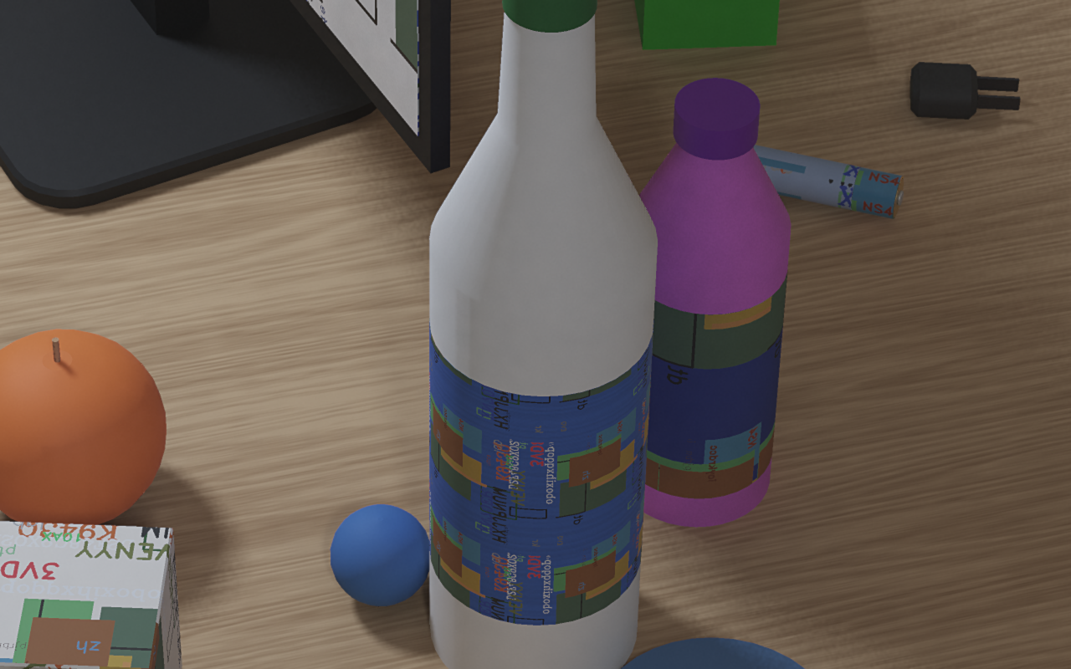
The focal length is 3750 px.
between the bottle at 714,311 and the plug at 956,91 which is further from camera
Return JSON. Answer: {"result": "plug"}
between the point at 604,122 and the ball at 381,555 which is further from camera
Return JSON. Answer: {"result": "point at 604,122"}
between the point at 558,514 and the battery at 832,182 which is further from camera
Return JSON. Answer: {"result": "battery at 832,182"}
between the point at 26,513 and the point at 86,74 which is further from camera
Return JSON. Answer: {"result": "point at 86,74"}
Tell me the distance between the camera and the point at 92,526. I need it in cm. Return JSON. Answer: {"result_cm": 131}
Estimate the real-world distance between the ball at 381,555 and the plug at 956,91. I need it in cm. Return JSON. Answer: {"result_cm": 38}
